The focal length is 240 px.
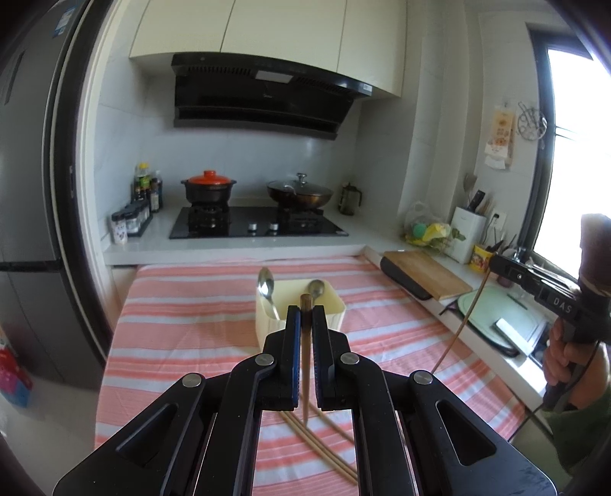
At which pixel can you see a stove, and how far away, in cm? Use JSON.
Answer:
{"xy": [256, 227], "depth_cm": 93.4}

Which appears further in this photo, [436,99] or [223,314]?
[436,99]

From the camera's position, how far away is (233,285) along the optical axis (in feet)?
2.18

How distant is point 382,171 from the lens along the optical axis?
115.1 cm

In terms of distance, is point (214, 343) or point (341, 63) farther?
point (341, 63)

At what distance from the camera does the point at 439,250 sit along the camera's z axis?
1000 millimetres

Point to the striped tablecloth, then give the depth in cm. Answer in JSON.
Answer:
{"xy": [183, 336], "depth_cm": 45.0}

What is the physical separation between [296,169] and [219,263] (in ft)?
2.60

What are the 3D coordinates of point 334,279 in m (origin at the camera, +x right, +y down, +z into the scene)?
(0.104, 0.089, 0.785)

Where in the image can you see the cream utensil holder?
(336, 311)

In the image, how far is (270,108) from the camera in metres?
0.98

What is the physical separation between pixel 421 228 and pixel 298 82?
880mm

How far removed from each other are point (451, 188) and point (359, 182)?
560 millimetres

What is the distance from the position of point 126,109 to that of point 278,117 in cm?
74.3

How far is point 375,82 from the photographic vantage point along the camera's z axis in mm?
859

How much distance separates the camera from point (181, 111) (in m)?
0.86

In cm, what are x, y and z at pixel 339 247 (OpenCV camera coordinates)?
(14.0, -2.0, 92.1)

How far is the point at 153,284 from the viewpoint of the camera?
591 millimetres

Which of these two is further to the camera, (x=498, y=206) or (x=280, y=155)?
(x=280, y=155)

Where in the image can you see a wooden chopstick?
[306,382]

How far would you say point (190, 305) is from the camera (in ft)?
1.80
